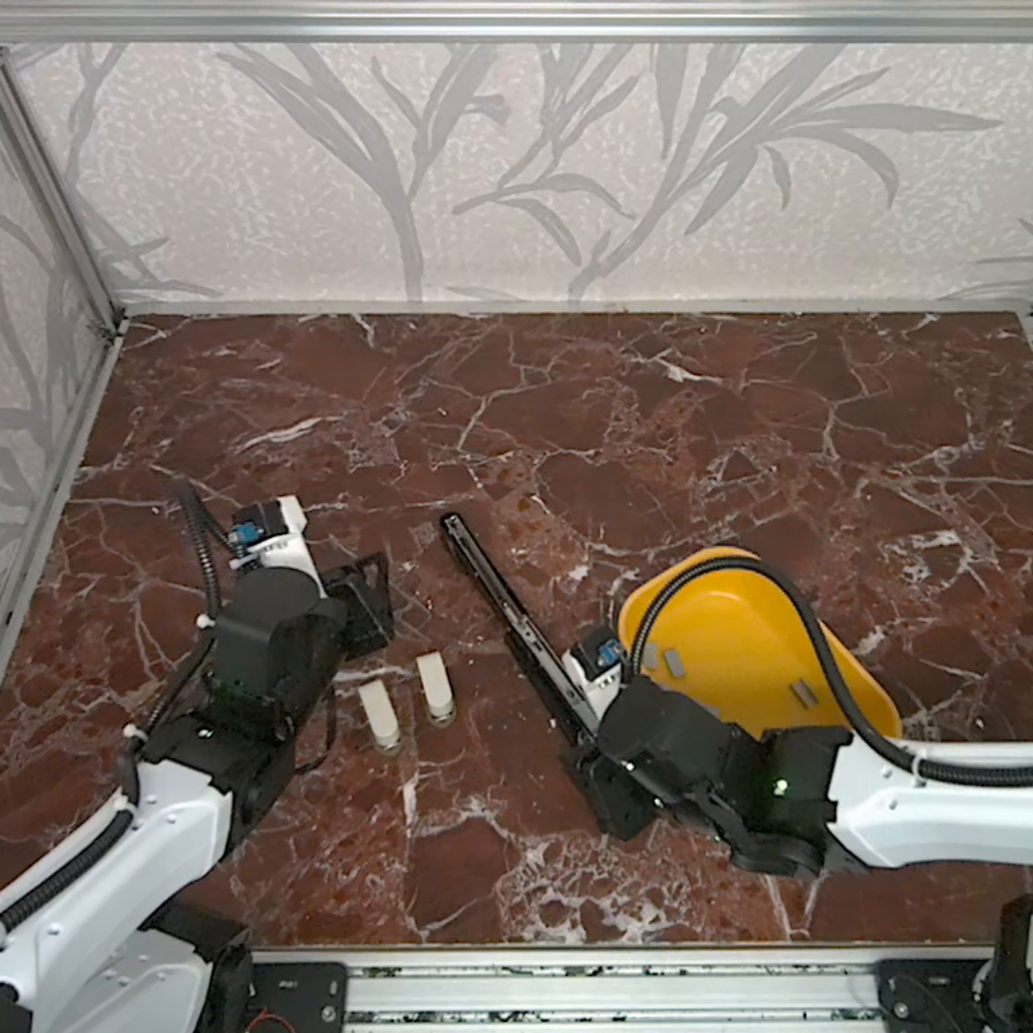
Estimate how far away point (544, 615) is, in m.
0.971
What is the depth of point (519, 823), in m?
0.852
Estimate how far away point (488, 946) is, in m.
0.792
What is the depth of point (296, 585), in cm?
67.6
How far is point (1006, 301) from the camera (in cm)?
127.9
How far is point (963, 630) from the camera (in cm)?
96.9
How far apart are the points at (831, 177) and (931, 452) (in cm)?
33.3
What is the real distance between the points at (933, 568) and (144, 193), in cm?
95.6
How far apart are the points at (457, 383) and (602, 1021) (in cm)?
65.5
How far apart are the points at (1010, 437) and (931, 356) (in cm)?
13.6
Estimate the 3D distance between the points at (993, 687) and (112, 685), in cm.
82.4
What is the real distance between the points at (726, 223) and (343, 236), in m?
0.461
